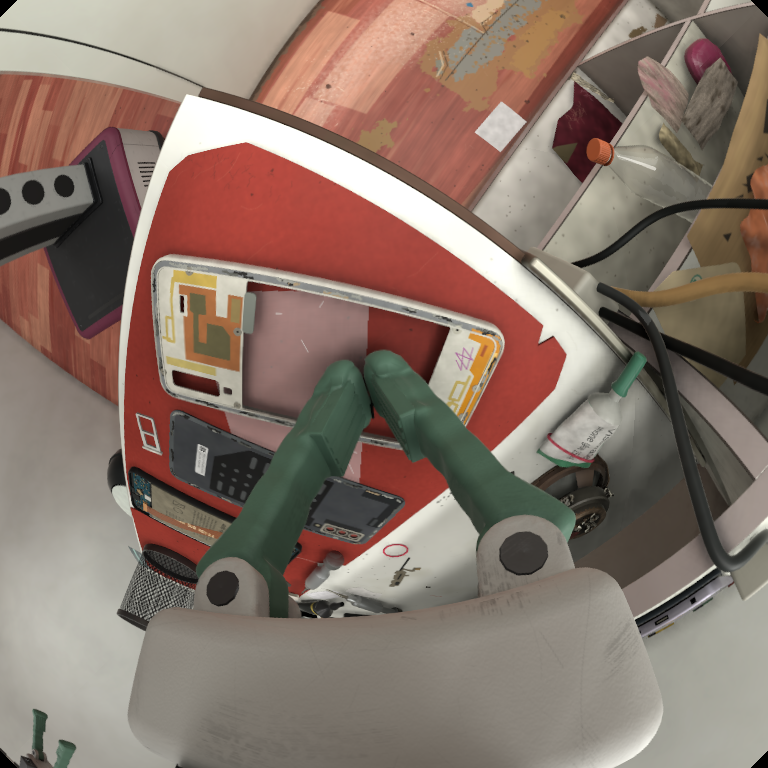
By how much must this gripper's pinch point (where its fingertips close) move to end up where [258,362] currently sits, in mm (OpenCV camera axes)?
(-52, -10, 5)

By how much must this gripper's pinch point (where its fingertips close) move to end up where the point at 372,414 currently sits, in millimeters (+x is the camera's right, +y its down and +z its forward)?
(2, 12, -12)

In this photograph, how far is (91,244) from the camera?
449 mm

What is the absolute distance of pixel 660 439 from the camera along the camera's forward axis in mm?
175

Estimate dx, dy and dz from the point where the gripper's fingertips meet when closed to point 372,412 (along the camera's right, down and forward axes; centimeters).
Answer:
(0.2, 1.1, -1.1)

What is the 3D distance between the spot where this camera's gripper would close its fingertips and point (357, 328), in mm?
24

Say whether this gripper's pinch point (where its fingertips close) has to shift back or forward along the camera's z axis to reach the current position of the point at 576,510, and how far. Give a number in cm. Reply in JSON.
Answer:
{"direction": "forward", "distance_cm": 3.0}

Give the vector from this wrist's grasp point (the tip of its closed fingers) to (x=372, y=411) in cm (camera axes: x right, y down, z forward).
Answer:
(0.2, 1.1, -1.0)

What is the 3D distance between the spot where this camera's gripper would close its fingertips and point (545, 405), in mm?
96

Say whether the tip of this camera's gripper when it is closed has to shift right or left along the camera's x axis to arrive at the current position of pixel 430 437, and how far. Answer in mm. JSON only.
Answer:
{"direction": "right", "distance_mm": 20}

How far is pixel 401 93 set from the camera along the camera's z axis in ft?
1.674

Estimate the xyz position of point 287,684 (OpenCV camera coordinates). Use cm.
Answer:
(-1.3, 4.1, 2.9)

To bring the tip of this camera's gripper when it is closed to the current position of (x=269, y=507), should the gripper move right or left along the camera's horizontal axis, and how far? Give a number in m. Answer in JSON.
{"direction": "left", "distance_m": 0.024}

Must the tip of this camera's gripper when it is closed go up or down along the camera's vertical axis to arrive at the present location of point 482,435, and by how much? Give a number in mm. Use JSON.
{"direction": "down", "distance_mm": 28}

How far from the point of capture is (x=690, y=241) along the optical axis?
0.516ft

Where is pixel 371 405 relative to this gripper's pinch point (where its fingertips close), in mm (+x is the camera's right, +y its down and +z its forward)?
(2, 9, -8)

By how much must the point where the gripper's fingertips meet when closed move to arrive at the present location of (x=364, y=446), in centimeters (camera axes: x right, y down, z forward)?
(-0.4, 3.4, 3.3)
